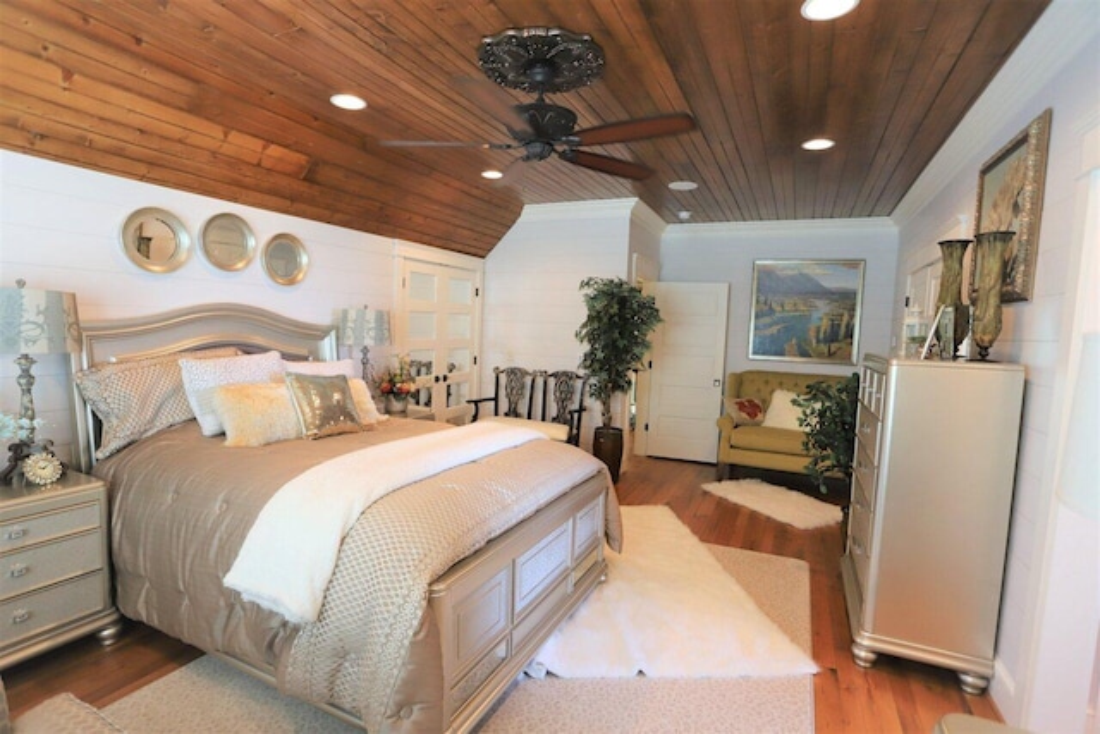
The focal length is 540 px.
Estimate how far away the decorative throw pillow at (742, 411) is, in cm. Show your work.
Edge pixels: (725, 411), (764, 411)
Actual span ≈ 38.6 cm
Apparent span = 764 − 725 = 39 px
Depth = focal length × actual span ÷ apparent span = 540 × 38.6 ÷ 39 = 534.5 cm
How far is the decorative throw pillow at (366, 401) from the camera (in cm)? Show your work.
Edge pixels: (348, 378), (378, 422)
Actual span ≈ 32.5 cm
Apparent span = √((378 − 348)² + (422 − 378)²) = 53 px
Depth = focal length × actual span ÷ apparent span = 540 × 32.5 ÷ 53 = 331.1 cm
